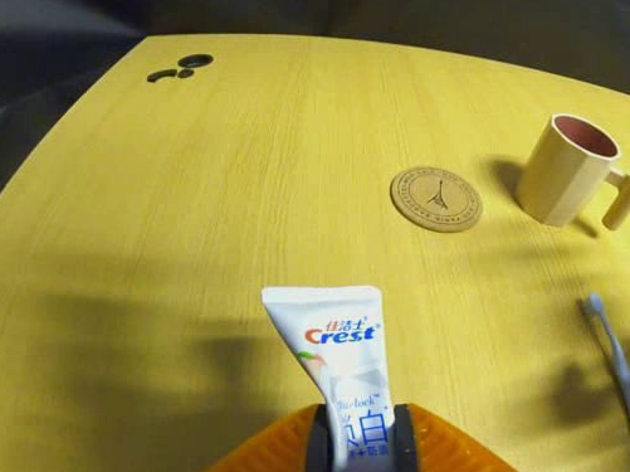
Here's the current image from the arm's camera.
### Reply with right or left: which side of the coaster at (x=433, y=194) is the toothbrush at (x=595, y=301) on in the image?
right

### The toothbrush at (x=595, y=301) is fixed in place. Closer to the camera or farther from it: which way does the white toothpaste tube at (x=326, y=316) have to go to reach it?
farther

### Quick check: is the coaster at (x=433, y=194) less than 4.3cm wide? True or false?
false

### Given that the toothbrush at (x=595, y=301) won't move, must the white toothpaste tube at (x=326, y=316) go left or right to reach it?
right

### Depth check: is the coaster at (x=433, y=194) closer to or farther from the camera than the white toothpaste tube at (x=326, y=316) is? Answer closer or farther.
farther

### Which direction in the image, down or up, should the white toothpaste tube at (x=326, y=316) be moved toward the coaster at (x=433, y=194)?
up

